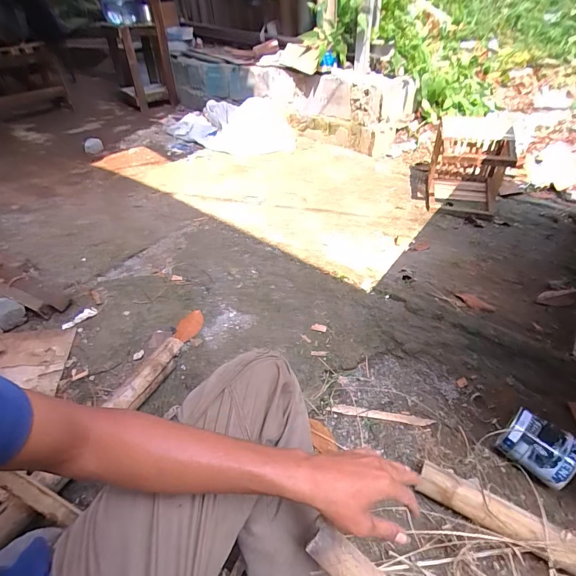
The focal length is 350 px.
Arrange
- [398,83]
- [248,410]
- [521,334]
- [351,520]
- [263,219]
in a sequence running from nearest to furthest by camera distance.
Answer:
[351,520] → [248,410] → [521,334] → [263,219] → [398,83]

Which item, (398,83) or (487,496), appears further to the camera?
(398,83)

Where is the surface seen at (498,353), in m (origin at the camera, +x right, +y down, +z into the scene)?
(0.588, 0.184, 0.968)

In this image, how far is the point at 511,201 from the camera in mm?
1570

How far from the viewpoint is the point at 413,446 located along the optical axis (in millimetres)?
805

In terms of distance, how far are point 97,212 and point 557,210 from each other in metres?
2.05

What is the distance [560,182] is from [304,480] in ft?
6.57

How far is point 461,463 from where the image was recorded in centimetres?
77.3

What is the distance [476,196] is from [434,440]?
1213 millimetres

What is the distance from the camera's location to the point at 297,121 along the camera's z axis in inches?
86.35

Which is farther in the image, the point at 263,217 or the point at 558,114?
the point at 558,114

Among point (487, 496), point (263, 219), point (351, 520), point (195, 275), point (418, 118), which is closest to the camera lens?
point (351, 520)

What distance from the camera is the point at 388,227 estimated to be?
146.1 centimetres

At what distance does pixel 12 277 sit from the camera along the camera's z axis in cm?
117.9

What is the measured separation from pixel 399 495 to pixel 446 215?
1369 mm

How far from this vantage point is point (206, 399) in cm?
47.9

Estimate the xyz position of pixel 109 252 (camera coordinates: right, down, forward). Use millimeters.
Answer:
(-693, -138, 1350)

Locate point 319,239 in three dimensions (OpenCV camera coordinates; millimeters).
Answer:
(128, -197, 1413)

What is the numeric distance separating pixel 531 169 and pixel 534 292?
3.191ft

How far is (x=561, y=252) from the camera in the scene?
1.28 metres

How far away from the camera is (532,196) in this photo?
5.289 ft

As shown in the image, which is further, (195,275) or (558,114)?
(558,114)

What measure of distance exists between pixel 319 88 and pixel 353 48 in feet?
1.08
